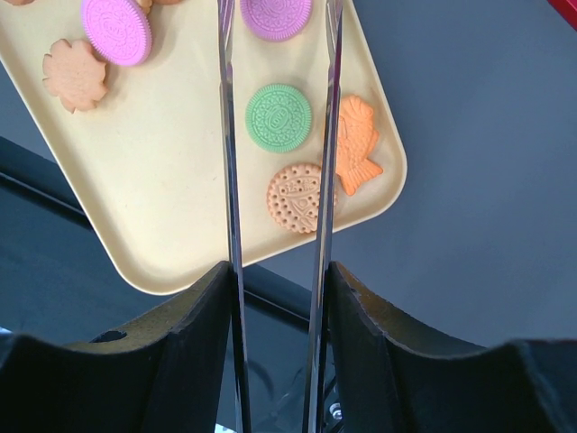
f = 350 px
If a cloth is pulled across the picture starting from the left edge, which gets covered first: the pink cookie at 117,27 or the orange cookie at 357,137? -> the pink cookie
Suppose someone mistakenly exchanged the positions of the tan cookie at 75,74 and the orange cookie at 357,137. Would the orange cookie at 357,137 end up on the left or right of the tan cookie at 75,74 from this camera's view? -> left
